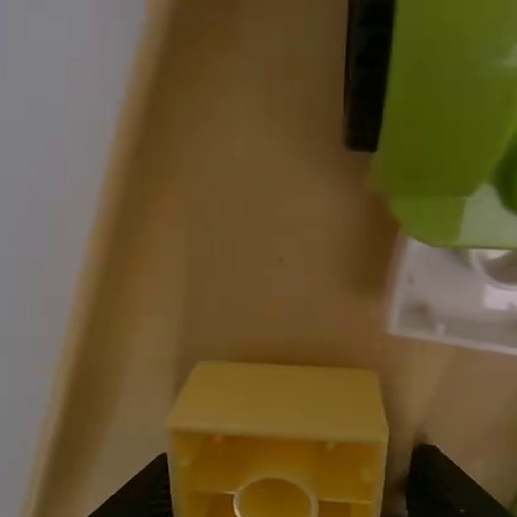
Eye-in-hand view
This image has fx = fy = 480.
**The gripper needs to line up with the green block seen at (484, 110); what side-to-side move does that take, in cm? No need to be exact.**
right: 2 cm

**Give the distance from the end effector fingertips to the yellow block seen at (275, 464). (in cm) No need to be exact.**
2 cm

